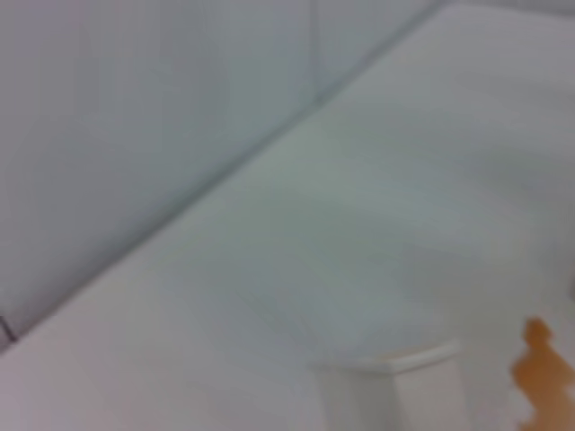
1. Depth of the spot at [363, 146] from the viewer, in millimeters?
587 millimeters
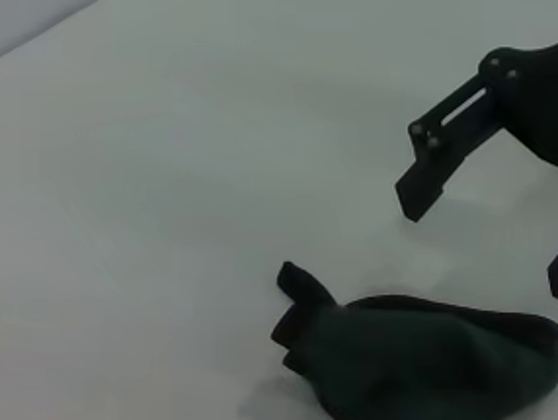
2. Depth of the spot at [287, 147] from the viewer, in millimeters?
687 millimeters
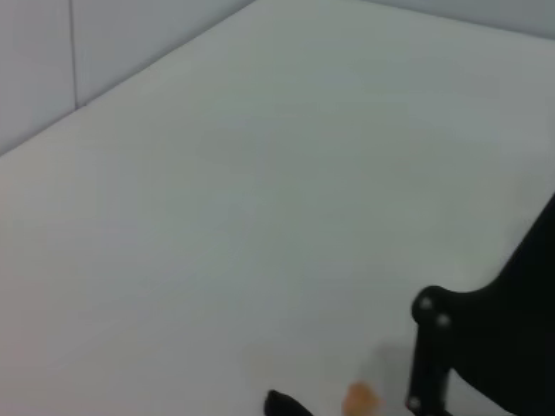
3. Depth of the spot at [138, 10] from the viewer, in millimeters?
721 millimeters
